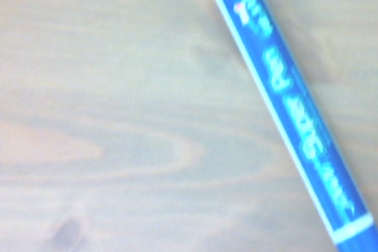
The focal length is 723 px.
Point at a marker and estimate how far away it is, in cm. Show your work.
Pixel: (294, 121)
Edges: (297, 167), (336, 148)
Span in the image = sqrt((336 - 297)^2 + (167 - 148)^2) = 43 px
Actual span ≈ 1.6 cm
Depth = focal length * actual span / span in the image = 723 * 1.6 / 43 = 26.9 cm
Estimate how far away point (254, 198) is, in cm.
27.6
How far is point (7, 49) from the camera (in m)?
0.294
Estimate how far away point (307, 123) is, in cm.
26.5
